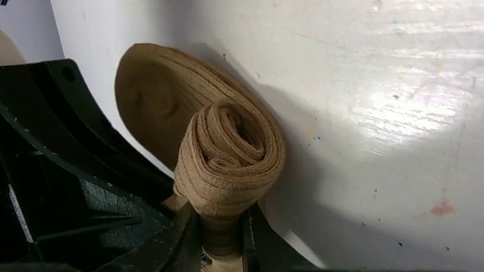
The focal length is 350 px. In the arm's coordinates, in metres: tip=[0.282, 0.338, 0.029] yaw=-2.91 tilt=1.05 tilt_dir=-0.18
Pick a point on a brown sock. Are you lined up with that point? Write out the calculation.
Brown sock: pixel (157, 81)
Going straight down, the gripper lands at: (256, 193)
Gap right in the picture ~ -0.059 m
Gap up in the picture ~ 0.040 m
Picture right, in the arm's axes = (cos(yaw), sin(yaw)) = (cos(-2.91), sin(-2.91)) = (-0.973, -0.230)
Picture up, in the arm's axes = (-sin(yaw), cos(yaw)) = (0.230, -0.973)
Move = gap right * picture right + gap up * picture up = -0.059 * (-0.973, -0.230) + 0.040 * (0.230, -0.973) = (0.067, -0.025) m
New position = tip + move = (0.282, 0.338) + (0.067, -0.025) = (0.349, 0.313) m
Length of the move = sqrt(0.067**2 + (-0.025)**2) = 0.072 m
Lined up (within 0.02 m)? 0.072 >= 0.02, so no
